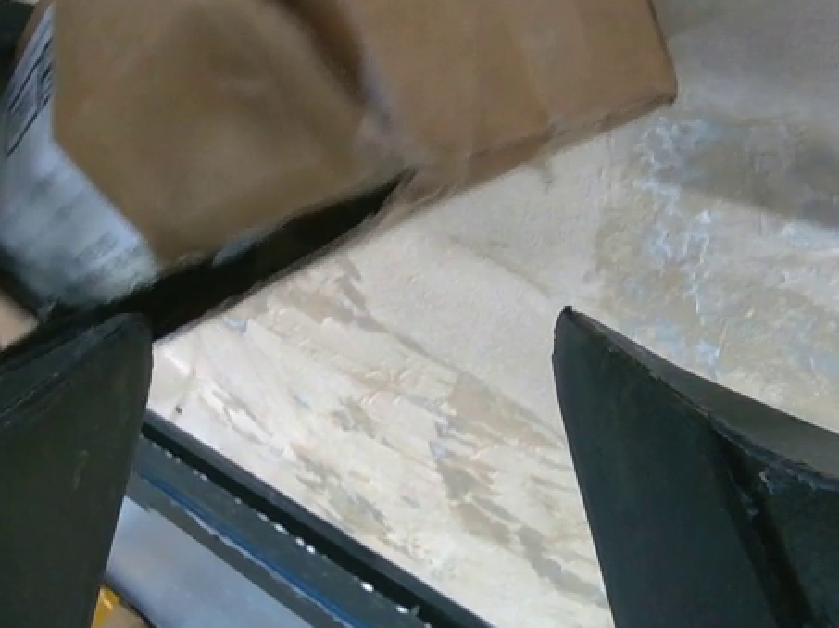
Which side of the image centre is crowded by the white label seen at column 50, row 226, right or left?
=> left
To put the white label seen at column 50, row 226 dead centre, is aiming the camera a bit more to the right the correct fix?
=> no
